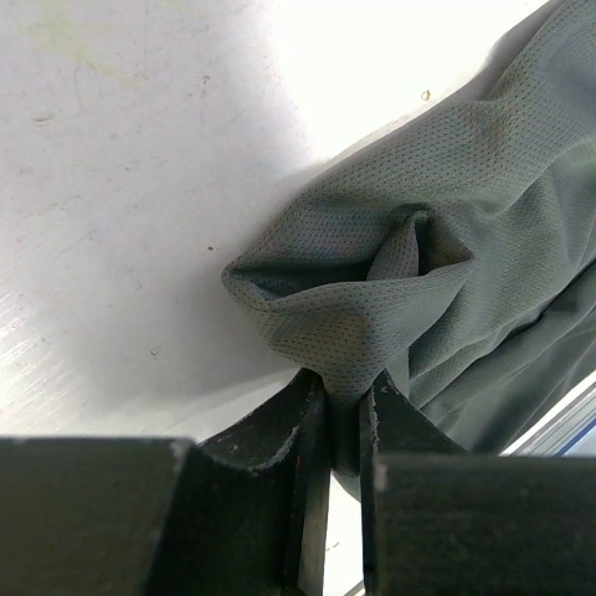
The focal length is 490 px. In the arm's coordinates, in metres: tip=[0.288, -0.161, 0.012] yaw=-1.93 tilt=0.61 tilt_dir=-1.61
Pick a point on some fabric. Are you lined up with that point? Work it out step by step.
Fabric: at (502, 242)
Spot straight below the gripper: (340, 348)
Offset right in the picture ≈ 0.058 m
Offset up in the picture ≈ 0.023 m
Picture right, in the arm's axes = (cos(yaw), sin(yaw)) = (cos(-1.93), sin(-1.93)) = (-0.352, -0.936)
Picture up, in the arm's axes = (-sin(yaw), cos(yaw)) = (0.936, -0.352)
Move = offset right × picture right + offset up × picture up = 0.058 × (-0.352, -0.936) + 0.023 × (0.936, -0.352) = (0.001, -0.062) m
Goal = tip + move = (0.288, -0.161) + (0.001, -0.062) = (0.289, -0.223) m
Length of the move = √(0.001² + (-0.062)²) = 0.062 m
Lined up (within 0.02 m)? 0.062 ≥ 0.02, so no
